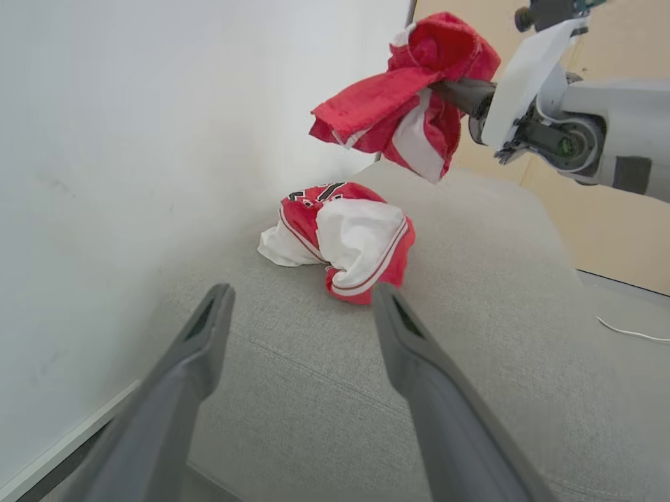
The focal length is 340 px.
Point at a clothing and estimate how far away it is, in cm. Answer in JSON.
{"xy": [341, 231], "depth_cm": 35.3}
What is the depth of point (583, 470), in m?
0.266
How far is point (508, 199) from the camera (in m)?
0.730
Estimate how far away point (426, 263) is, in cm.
45.8
